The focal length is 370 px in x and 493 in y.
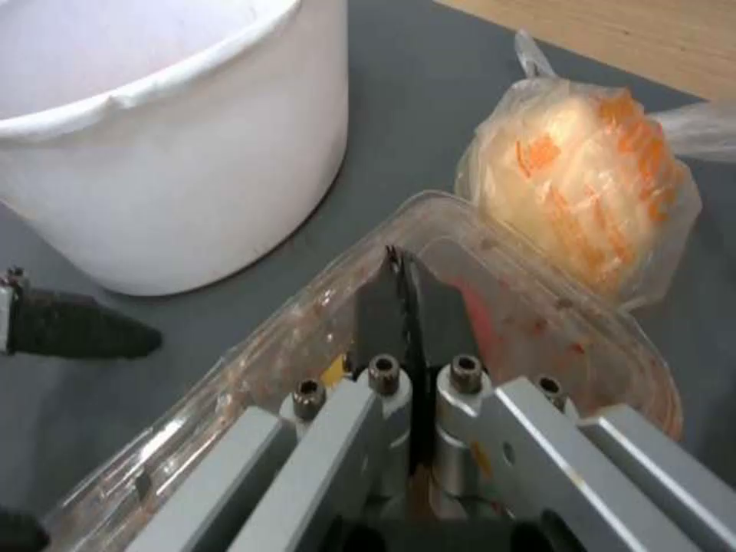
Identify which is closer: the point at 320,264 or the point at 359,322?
the point at 359,322

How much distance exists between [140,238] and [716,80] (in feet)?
1.146

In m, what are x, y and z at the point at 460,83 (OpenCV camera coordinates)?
(0.068, -0.107, 0.278)

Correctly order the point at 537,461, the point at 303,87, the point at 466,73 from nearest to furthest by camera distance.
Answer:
the point at 537,461 → the point at 303,87 → the point at 466,73

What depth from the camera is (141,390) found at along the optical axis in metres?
0.177

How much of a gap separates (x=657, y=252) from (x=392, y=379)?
0.418 ft

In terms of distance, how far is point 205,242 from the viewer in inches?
7.22

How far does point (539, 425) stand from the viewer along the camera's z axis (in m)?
0.071

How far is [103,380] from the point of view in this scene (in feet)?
0.600

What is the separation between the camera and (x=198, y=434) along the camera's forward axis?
153 millimetres

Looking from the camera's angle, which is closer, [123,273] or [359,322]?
[359,322]

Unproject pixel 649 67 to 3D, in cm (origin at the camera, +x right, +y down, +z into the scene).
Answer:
(19.9, -11.1, 26.3)

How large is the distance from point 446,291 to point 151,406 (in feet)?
0.463

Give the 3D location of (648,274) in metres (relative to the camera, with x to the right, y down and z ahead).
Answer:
(0.114, 0.000, 0.151)

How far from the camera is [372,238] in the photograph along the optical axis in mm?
199

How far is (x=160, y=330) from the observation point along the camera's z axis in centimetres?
19.4

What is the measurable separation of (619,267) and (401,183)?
0.120m

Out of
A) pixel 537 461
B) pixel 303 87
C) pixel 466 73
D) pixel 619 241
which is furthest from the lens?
pixel 466 73

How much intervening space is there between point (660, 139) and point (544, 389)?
0.111 meters

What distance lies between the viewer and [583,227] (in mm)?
143

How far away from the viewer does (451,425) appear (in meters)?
0.090

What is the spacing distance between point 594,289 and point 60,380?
251 millimetres
